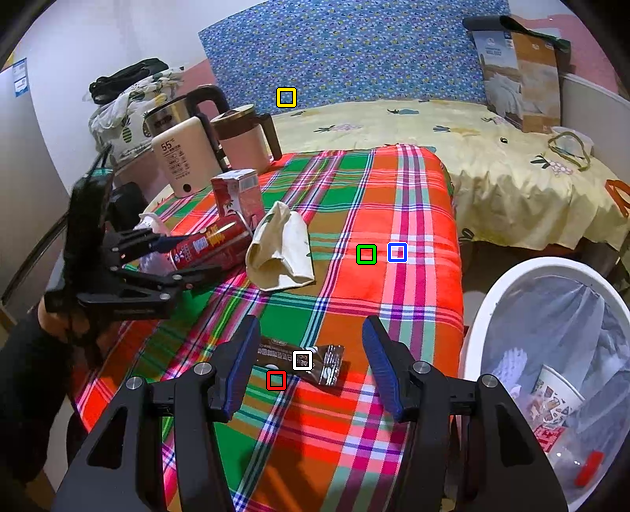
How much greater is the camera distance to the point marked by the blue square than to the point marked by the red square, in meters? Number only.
0.06
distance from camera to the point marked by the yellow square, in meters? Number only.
1.24
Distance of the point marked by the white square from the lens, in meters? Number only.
0.14
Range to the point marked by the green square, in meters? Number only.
0.22
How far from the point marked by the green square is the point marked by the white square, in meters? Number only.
0.12
